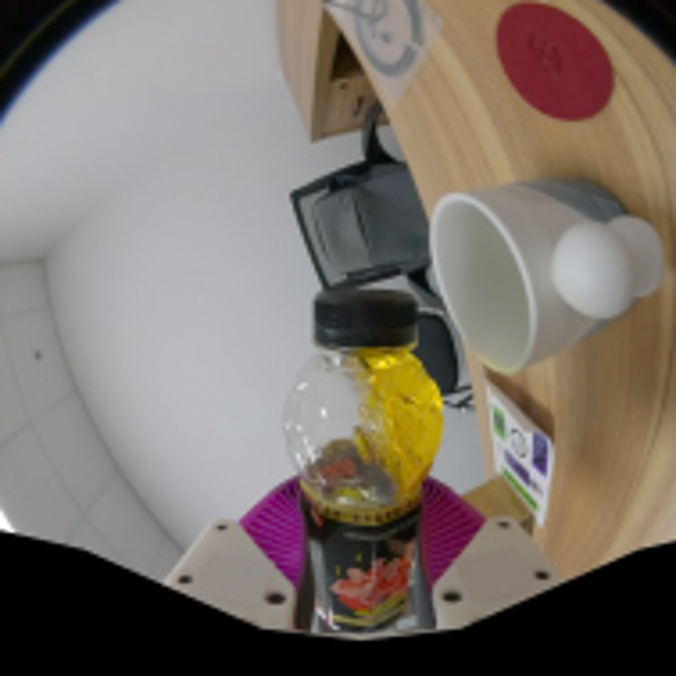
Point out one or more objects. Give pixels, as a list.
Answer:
- clear plastic black-capped bottle [363,459]

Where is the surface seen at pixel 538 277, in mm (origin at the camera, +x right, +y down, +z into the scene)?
(68, -22, 89)

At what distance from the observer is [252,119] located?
1.246 metres

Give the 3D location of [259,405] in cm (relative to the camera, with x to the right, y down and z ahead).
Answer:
(-41.5, 34.9, 157.3)

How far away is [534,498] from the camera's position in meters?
0.294

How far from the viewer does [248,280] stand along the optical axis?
1435 millimetres

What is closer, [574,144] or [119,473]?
[574,144]

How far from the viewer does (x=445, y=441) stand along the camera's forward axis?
67.07 inches

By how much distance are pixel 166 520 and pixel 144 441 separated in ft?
2.278

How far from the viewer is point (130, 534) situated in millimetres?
1376

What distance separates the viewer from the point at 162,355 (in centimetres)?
147.7

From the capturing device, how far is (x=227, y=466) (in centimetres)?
163.7

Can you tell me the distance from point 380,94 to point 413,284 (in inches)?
28.58

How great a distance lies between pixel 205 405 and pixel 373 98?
5.204 feet

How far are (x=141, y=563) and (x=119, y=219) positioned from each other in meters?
2.104

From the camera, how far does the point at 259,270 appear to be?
142.9cm

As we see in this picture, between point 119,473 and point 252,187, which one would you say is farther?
point 119,473

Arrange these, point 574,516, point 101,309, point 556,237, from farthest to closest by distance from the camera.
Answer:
point 101,309
point 574,516
point 556,237
